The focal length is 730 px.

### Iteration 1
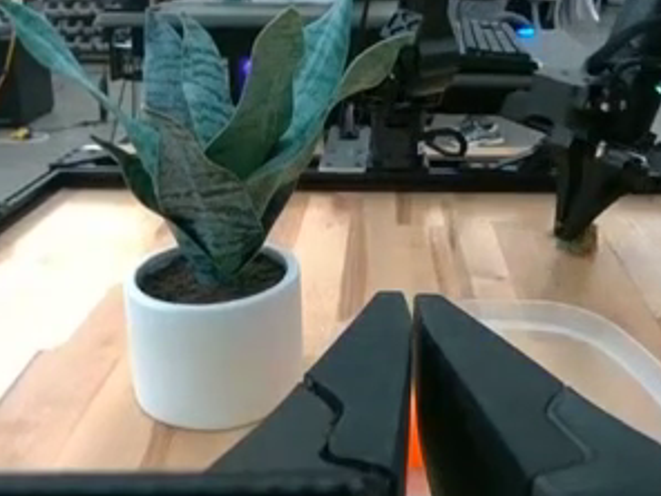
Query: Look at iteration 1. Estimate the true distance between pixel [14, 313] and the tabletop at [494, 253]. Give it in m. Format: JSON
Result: {"result_m": 0.367}
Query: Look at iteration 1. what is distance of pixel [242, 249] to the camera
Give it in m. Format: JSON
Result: {"result_m": 0.389}

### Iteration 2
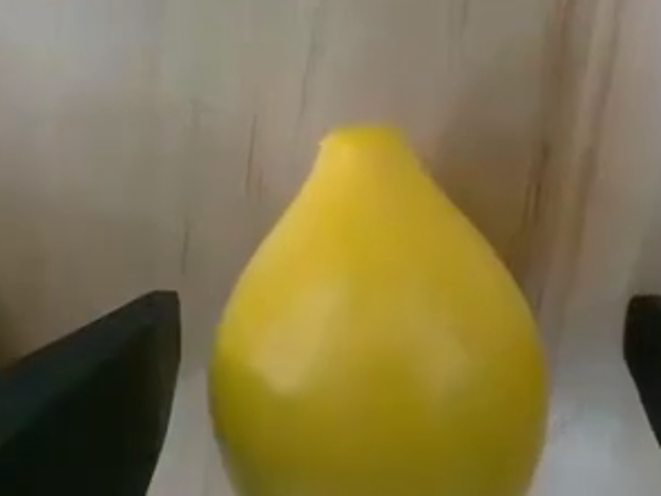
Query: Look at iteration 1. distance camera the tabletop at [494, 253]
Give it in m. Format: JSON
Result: {"result_m": 0.590}
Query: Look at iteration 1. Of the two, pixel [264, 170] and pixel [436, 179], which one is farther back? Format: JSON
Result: {"result": "pixel [436, 179]"}

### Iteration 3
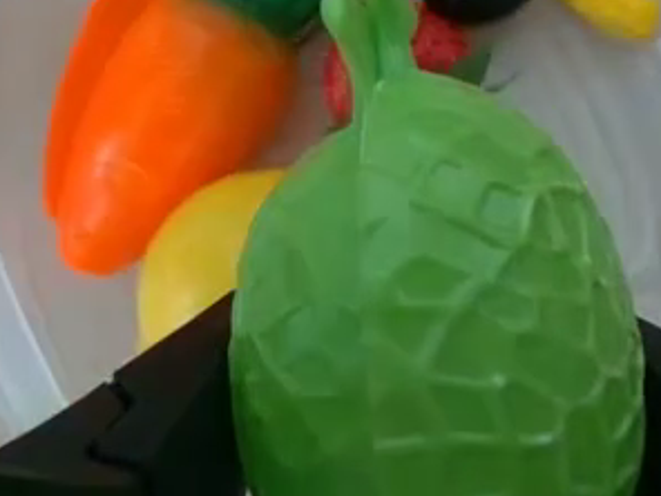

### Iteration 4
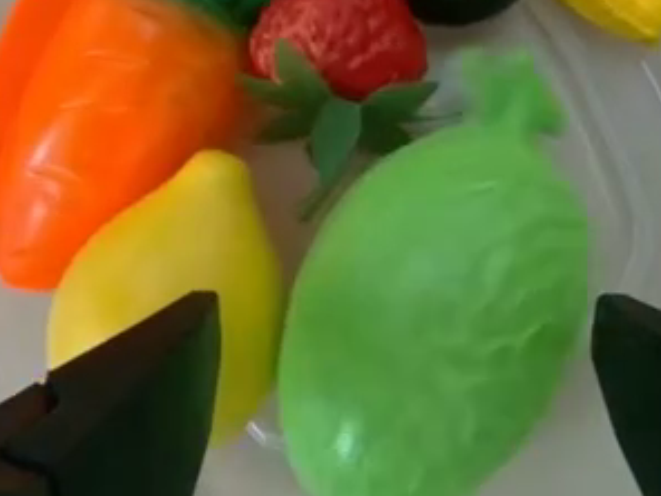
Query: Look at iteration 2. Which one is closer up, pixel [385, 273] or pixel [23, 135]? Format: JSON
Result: {"result": "pixel [385, 273]"}

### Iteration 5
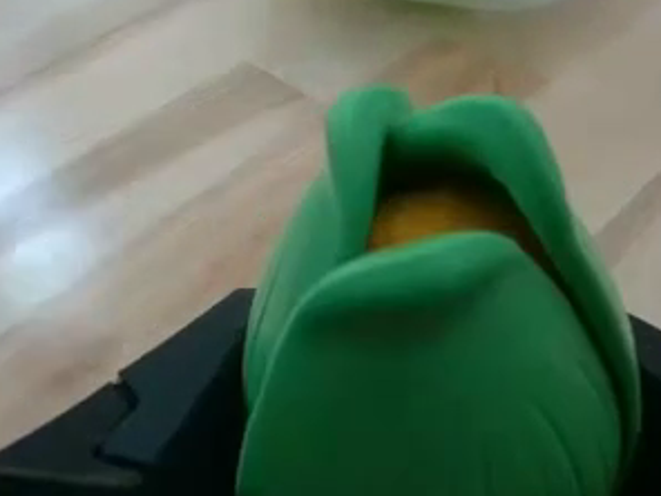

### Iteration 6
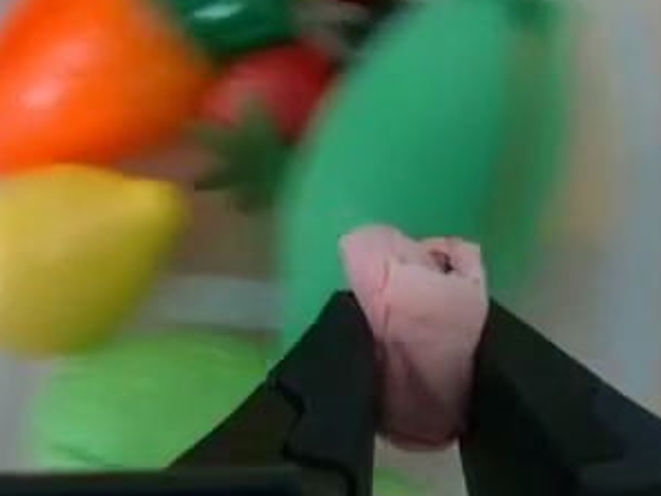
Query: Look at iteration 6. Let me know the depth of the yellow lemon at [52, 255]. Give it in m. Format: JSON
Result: {"result_m": 0.184}
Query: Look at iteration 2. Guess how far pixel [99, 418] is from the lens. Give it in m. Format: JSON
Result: {"result_m": 0.080}
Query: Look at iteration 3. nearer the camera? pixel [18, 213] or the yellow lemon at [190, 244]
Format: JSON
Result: {"result": "yellow lemon at [190, 244]"}
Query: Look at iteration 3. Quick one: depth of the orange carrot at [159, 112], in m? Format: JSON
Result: {"result_m": 0.173}
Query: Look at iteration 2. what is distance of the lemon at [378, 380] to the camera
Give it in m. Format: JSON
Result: {"result_m": 0.089}
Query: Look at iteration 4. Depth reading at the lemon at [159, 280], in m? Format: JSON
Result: {"result_m": 0.144}
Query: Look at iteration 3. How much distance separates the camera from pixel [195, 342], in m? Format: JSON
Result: {"result_m": 0.087}
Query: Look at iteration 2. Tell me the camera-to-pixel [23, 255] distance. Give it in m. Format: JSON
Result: {"result_m": 0.145}
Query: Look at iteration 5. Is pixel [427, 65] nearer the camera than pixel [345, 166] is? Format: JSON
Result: {"result": false}
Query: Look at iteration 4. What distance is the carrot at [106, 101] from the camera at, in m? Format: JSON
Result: {"result_m": 0.151}
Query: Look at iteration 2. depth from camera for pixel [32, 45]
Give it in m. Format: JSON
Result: {"result_m": 0.132}
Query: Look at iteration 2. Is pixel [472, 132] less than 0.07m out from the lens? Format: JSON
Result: {"result": false}
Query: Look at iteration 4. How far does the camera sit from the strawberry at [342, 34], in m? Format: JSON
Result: {"result_m": 0.157}
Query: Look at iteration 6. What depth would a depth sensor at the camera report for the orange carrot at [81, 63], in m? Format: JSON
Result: {"result_m": 0.180}
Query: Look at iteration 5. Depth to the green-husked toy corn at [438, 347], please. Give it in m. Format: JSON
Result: {"result_m": 0.068}
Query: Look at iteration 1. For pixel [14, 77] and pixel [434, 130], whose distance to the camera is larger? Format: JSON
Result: {"result": "pixel [14, 77]"}
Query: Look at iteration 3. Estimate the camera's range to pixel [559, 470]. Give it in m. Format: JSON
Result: {"result_m": 0.068}
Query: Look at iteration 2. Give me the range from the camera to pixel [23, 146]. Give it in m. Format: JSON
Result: {"result_m": 0.139}
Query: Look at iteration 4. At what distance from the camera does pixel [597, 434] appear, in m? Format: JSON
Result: {"result_m": 0.184}
